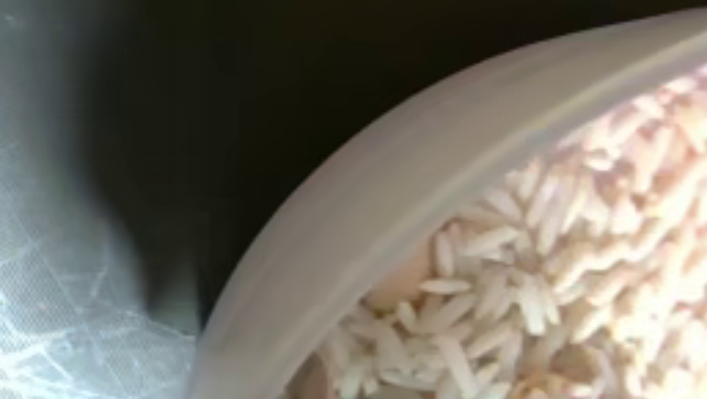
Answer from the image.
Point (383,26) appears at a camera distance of 10.5 cm.
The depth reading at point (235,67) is 10.4 cm.
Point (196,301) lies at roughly 11.3 cm from the camera.
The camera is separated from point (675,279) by 10.7 cm.
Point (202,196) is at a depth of 10.9 cm.
